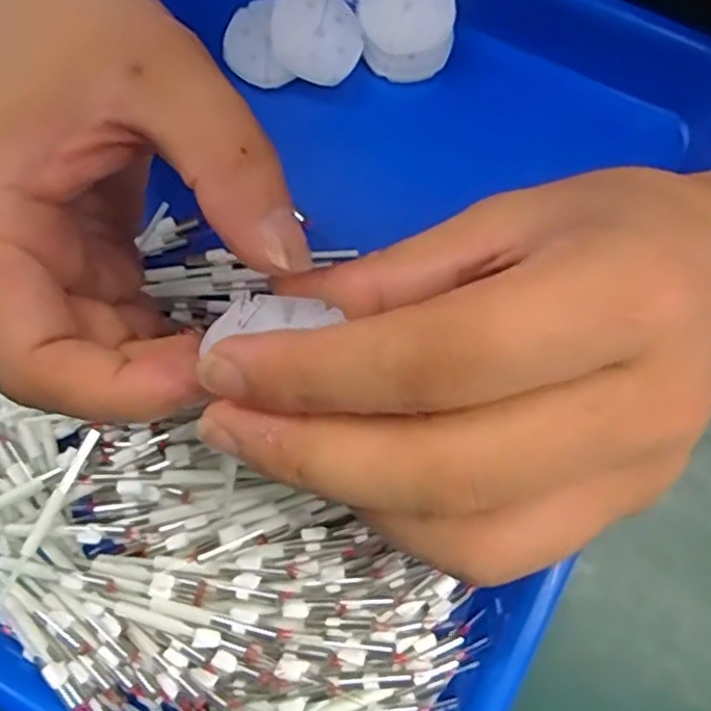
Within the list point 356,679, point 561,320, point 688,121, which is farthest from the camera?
point 688,121

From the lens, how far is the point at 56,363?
0.519 ft

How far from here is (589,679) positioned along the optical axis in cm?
25.7

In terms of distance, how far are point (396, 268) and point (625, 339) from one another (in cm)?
6.2

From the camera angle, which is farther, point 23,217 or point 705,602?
point 705,602

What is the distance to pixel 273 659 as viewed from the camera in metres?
0.213

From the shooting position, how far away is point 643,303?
13.6 centimetres

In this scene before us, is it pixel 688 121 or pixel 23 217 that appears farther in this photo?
pixel 688 121

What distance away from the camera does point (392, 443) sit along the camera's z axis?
139mm

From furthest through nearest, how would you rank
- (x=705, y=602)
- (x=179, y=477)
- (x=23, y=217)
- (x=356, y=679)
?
(x=705, y=602)
(x=179, y=477)
(x=356, y=679)
(x=23, y=217)

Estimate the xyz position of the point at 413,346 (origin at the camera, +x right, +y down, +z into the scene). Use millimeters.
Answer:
(10, -1, 129)

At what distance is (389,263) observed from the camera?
18.0 cm

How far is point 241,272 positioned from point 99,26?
0.373 feet

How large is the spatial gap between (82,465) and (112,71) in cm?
13.4

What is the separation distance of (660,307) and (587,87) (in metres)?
0.195

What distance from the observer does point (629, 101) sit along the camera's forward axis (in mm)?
296

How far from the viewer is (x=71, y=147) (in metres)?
0.172

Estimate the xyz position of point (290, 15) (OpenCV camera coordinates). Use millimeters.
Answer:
(-26, -135, 285)

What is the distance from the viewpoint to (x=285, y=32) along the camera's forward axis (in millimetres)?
285

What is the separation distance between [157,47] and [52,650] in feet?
0.614

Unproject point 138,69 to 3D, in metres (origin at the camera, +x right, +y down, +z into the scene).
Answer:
(-0.052, -0.068, 0.168)

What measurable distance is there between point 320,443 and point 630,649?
18.2 cm

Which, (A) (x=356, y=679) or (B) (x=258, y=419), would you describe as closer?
(B) (x=258, y=419)
